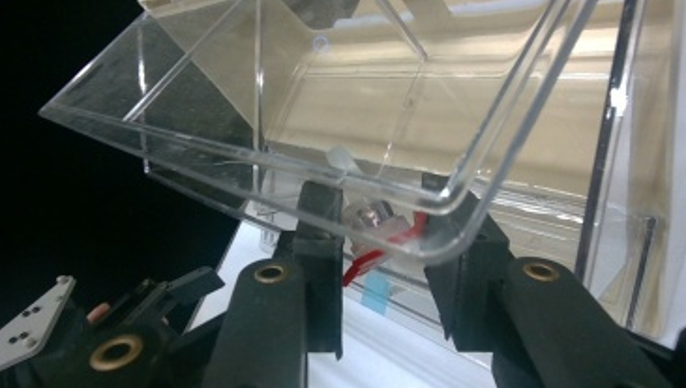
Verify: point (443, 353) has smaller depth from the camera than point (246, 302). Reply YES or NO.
NO
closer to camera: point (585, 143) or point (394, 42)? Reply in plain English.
Point (585, 143) is in front.
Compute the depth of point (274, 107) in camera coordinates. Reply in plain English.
319 mm, roughly.
